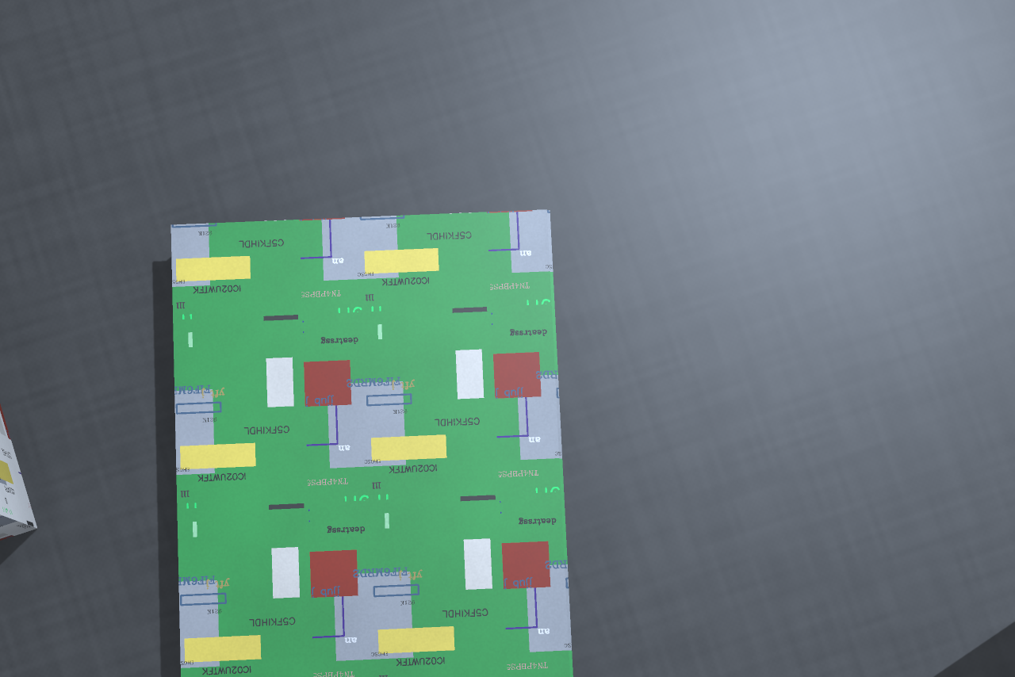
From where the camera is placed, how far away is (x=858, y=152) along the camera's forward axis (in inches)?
28.41

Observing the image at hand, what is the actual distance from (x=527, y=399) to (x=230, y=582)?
0.354 feet

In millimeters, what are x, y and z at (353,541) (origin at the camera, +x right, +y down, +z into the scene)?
(-48, 63, 676)

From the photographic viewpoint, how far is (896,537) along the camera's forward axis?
0.702 metres

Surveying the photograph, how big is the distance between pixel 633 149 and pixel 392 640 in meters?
0.180

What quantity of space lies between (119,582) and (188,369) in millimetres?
73

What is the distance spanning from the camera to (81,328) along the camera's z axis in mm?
708

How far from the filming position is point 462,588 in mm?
674

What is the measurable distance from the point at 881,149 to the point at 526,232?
12.5 cm

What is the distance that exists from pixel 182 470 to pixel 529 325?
117mm

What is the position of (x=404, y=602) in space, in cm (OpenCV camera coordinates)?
(-3.2, 8.1, 67.3)

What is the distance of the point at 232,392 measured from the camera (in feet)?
2.238

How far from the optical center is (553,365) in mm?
685

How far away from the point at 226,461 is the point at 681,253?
163 mm

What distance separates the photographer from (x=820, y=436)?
70.6cm

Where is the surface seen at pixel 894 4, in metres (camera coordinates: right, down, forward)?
(0.129, -0.112, 0.730)

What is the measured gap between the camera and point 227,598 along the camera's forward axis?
0.672 m

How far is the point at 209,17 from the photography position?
0.725 meters
